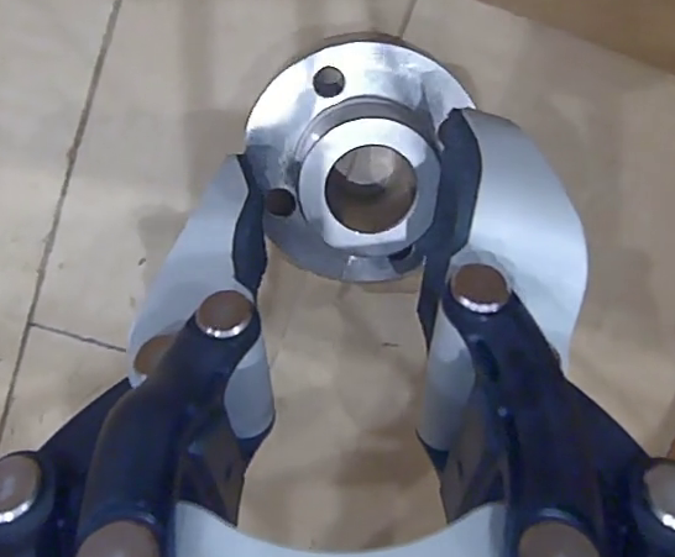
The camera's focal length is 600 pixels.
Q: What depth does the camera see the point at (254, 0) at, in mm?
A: 129 mm
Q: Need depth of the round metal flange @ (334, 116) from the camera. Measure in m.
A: 0.125 m
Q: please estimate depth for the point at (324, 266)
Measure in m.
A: 0.136 m
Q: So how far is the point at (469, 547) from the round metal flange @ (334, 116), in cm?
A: 8.3 cm
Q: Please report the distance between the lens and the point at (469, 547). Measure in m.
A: 0.067 m
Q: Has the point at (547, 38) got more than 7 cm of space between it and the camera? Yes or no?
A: yes
